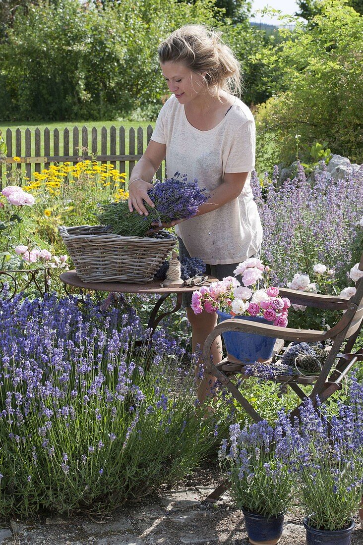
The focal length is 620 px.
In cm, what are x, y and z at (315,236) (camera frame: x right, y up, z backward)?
(107, 29, -493)

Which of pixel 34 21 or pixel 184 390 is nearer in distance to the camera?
pixel 184 390

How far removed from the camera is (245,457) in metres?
2.37

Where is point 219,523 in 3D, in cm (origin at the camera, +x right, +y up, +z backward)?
(16, -105, -258)

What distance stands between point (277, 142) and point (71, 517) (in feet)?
26.5

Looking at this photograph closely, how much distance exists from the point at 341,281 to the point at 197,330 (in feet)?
6.30

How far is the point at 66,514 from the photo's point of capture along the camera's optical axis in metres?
2.60

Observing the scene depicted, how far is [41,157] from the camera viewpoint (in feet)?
33.3

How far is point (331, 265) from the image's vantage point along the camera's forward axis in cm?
479

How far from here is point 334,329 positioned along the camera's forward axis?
2.47 meters

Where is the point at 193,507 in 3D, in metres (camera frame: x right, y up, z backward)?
(0.05, -1.03, -2.70)

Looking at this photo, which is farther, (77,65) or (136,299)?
(77,65)

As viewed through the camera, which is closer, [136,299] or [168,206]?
[168,206]

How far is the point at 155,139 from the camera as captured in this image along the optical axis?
10.5 feet

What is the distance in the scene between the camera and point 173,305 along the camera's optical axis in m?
4.52

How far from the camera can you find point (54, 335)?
111 inches

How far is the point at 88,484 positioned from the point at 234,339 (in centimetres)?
85

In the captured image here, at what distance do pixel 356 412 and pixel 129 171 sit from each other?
9.32m

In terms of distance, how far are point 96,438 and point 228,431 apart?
77 centimetres

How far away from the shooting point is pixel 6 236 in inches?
193

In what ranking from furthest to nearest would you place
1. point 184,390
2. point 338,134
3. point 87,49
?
1. point 87,49
2. point 338,134
3. point 184,390

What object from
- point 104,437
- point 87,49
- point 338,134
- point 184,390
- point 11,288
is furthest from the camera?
point 87,49

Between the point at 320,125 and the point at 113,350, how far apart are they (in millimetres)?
7535
